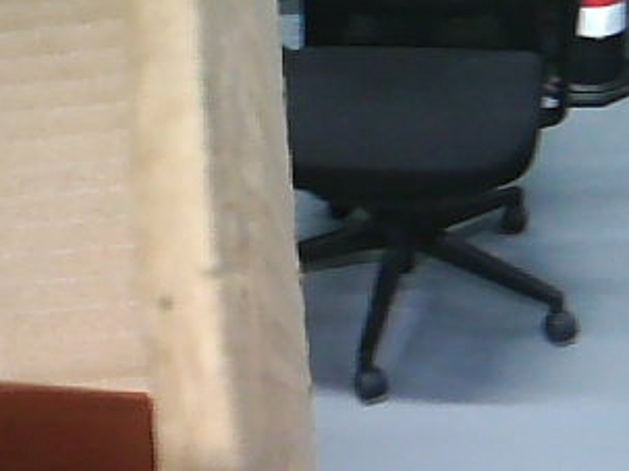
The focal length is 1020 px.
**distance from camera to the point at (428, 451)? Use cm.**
144.9 cm

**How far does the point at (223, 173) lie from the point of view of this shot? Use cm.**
9.4 cm

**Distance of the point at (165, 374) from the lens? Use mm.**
84 mm

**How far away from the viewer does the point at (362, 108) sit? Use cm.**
145.3 cm

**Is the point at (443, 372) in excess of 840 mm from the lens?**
yes

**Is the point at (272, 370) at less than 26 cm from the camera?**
yes

